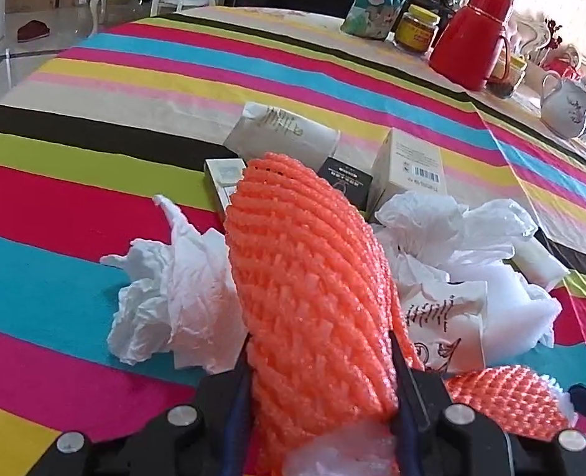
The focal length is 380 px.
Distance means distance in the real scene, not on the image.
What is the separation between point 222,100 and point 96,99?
13.6cm

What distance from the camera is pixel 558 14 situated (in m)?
2.730

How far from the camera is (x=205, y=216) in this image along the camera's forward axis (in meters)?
0.269

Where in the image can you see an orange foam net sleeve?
(311, 288)

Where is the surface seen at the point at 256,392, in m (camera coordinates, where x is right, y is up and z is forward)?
(-0.010, -0.040, 0.095)

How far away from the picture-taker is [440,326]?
0.186 metres

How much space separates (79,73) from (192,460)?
453 millimetres

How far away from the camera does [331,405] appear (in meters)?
0.086

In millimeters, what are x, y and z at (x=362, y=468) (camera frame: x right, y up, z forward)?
(18, -61, 88)

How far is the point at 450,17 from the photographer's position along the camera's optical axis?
7.276 ft

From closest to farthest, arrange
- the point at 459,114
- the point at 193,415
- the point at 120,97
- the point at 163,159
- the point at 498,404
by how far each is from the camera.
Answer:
the point at 193,415
the point at 498,404
the point at 163,159
the point at 120,97
the point at 459,114

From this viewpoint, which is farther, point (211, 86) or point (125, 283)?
point (211, 86)

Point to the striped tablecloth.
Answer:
(43, 225)

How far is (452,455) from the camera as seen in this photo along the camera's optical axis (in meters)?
0.067

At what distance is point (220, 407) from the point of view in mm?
84

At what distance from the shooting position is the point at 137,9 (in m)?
2.559

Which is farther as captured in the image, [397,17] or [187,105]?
[397,17]

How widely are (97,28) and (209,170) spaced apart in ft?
9.095

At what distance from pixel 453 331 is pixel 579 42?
473.9 centimetres
